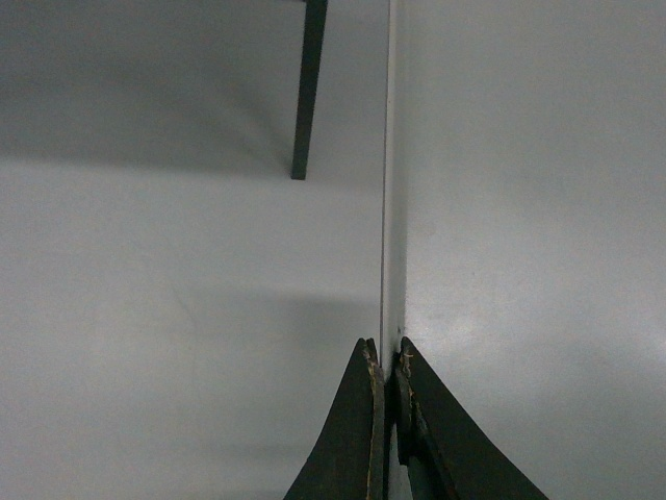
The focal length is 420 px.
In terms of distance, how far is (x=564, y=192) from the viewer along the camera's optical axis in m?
0.203

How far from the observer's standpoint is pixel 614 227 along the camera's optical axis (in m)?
0.196

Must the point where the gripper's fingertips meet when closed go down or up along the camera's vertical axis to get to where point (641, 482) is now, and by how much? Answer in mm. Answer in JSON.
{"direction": "down", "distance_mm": 35}

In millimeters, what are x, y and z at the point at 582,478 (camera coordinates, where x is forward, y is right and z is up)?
(106, 60, -56)

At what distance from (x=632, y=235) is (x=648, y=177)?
2.63 inches

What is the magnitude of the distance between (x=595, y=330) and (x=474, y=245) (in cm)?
5.6

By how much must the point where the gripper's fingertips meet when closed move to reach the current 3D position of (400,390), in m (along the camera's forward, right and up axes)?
(-0.015, 0.003, -0.004)

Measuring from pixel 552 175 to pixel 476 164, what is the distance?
4.5 cm

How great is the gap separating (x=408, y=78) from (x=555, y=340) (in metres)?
0.127

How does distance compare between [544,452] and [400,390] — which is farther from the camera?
[544,452]

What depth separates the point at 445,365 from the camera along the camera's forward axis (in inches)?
5.42

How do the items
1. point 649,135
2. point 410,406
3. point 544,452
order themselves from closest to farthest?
1. point 410,406
2. point 544,452
3. point 649,135

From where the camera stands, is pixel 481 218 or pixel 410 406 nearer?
pixel 410 406

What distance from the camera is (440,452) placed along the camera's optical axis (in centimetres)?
6.7

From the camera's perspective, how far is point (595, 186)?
212mm

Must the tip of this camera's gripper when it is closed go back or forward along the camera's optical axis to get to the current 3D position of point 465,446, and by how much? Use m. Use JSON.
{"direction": "back", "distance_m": 0.034}

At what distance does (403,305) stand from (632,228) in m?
0.126

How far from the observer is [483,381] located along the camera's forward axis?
13.1 centimetres

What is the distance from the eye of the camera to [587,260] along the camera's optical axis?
7.08 inches

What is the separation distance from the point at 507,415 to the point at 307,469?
0.077 metres

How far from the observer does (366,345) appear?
9.2cm

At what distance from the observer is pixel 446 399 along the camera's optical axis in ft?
0.250

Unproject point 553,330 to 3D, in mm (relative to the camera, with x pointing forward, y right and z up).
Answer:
(154, 77, -27)

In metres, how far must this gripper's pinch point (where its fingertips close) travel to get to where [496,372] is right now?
0.055

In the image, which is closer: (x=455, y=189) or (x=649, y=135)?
(x=455, y=189)

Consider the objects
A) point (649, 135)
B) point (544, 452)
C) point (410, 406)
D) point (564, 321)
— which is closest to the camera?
point (410, 406)

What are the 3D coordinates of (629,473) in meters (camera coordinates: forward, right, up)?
(0.109, 0.074, -0.056)
